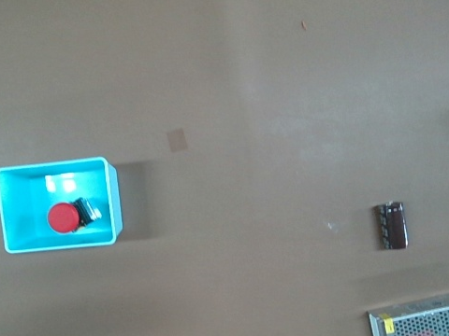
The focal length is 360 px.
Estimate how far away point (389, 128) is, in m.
0.492
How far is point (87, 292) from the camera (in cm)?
53.2
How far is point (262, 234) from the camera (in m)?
0.512
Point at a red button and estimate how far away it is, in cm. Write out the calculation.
Location: (63, 217)
Edge pixels: (48, 217), (79, 217)
Apparent size = 79 - 48 = 31 px
True size ≈ 3.8 cm
Distance = focal length * true size / apparent size = 360 * 3.8 / 31 = 44.1 cm
